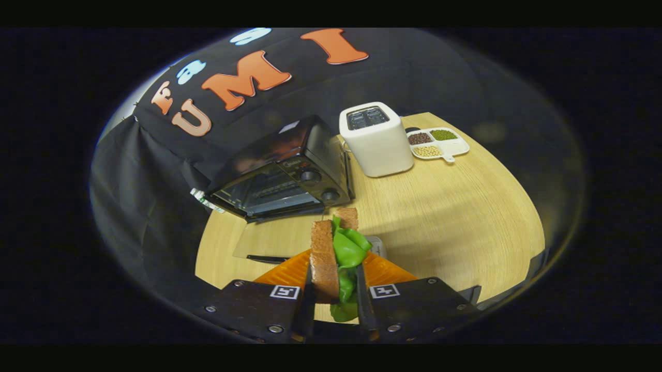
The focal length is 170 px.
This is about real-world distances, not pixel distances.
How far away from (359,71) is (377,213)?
531 mm

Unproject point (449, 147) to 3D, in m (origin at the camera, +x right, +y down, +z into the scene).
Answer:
(0.247, -0.113, 0.297)

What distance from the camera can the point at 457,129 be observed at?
1.058 ft

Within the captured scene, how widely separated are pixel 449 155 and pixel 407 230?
19.9 cm

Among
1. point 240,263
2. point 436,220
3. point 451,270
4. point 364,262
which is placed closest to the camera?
point 364,262

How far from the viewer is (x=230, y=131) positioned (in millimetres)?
644

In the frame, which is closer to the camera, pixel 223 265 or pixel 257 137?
pixel 223 265

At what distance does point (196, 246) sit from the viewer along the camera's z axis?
0.843m

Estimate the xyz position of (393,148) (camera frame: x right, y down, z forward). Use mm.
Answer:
(103, -92, 282)

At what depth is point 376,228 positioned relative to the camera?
29.5 cm

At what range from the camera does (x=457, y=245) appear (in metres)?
0.207

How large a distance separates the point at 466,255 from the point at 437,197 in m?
0.132

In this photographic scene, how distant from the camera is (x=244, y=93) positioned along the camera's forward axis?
47.5 centimetres

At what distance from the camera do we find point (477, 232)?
198mm

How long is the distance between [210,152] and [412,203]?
40.32 inches

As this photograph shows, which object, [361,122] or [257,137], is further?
[257,137]

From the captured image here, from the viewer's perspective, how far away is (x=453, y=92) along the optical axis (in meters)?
0.425
